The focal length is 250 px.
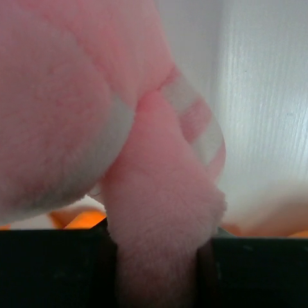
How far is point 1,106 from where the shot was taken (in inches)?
2.38

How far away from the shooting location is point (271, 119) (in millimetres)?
181

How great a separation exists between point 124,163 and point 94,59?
3.0cm

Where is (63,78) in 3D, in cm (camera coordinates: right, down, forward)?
(-2.3, -2.0, 6.5)

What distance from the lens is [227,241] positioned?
0.109 ft

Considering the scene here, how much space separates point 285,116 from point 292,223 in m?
0.10

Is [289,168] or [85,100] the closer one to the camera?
[85,100]

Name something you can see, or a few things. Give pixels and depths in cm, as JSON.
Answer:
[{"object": "pink striped toy", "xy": [45, 109], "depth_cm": 6.3}]

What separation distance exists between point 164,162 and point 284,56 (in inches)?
5.43

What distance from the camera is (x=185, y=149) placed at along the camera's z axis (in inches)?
3.12

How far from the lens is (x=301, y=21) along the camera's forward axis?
151mm

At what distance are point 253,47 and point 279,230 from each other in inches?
6.33

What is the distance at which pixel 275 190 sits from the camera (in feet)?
0.68

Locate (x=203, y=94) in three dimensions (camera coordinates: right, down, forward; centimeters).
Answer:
(3.6, -4.3, 18.1)

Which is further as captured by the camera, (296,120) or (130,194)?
(296,120)

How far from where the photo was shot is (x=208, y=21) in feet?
0.52

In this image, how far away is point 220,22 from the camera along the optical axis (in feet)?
0.52

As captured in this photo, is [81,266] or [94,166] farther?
[94,166]
